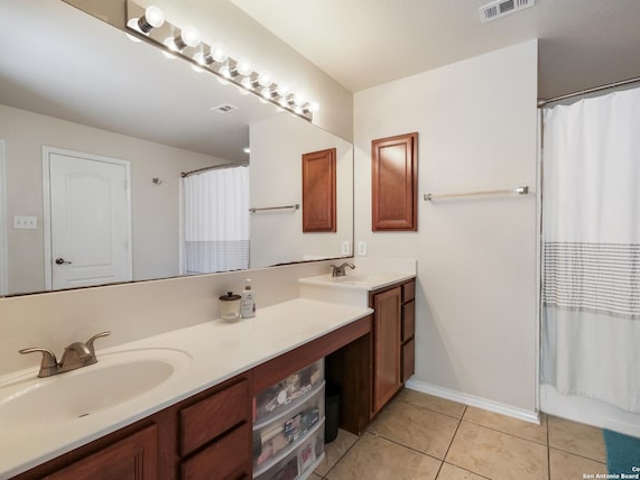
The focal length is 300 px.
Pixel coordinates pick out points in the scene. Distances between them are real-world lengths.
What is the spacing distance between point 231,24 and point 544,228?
7.30 ft

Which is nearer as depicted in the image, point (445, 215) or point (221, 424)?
point (221, 424)

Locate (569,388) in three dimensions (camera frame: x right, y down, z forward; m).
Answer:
(1.56, 0.93, 1.90)

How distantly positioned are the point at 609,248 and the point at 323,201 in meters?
1.80

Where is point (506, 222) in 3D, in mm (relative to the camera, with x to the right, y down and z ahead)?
(1213, -114, 1984)

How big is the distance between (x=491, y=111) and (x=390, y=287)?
135 centimetres

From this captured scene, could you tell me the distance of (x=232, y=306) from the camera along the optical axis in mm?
1491

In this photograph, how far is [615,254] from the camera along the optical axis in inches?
69.7

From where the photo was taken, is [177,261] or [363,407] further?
[363,407]

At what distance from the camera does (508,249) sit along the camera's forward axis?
6.50 ft

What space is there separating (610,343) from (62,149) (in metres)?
2.87

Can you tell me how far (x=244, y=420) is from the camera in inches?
40.4

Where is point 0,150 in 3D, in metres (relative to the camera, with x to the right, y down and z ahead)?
(-0.98, -0.27, 0.94)

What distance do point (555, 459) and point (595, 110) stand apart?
6.51 ft

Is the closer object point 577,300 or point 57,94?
point 57,94

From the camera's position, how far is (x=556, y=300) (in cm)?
194

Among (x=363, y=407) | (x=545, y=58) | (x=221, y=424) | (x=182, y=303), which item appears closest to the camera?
(x=221, y=424)

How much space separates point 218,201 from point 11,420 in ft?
3.53

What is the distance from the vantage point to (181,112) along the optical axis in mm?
1450

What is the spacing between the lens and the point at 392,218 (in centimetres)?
239

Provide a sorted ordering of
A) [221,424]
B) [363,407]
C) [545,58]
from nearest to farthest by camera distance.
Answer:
[221,424]
[363,407]
[545,58]

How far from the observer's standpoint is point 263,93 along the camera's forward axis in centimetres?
178

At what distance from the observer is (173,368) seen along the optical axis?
1.03 m
